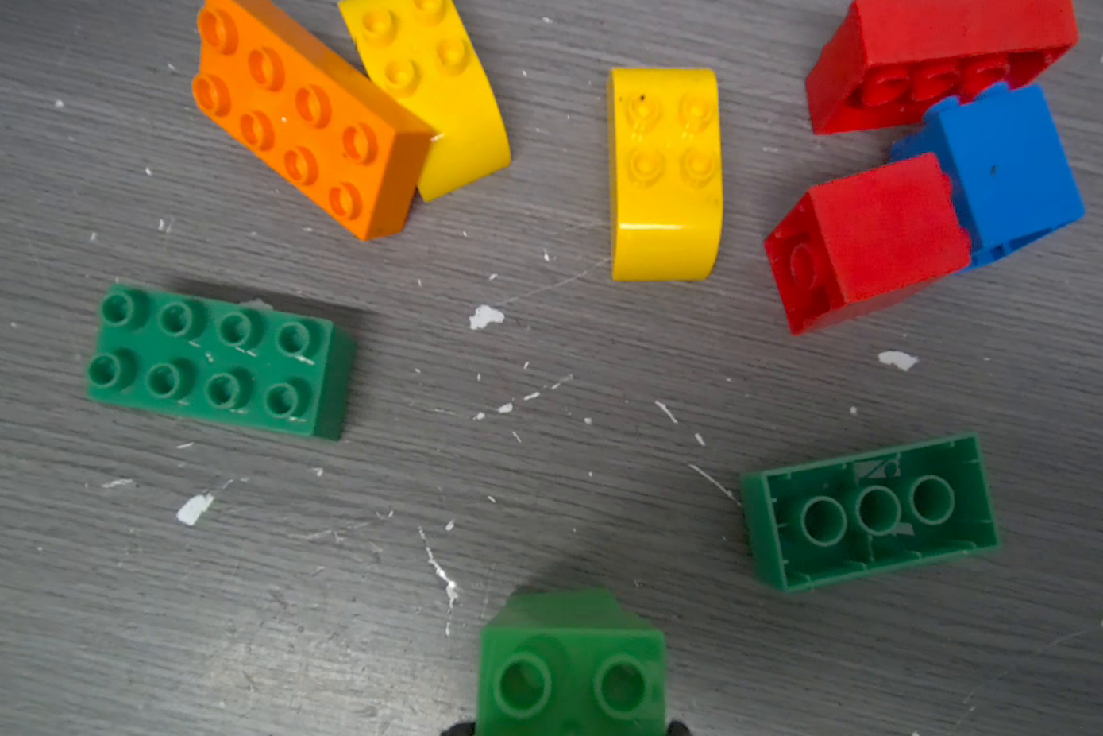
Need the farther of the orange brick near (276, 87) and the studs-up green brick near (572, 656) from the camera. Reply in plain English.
It would be the orange brick.
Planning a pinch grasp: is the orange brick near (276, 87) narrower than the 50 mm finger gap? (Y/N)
Y
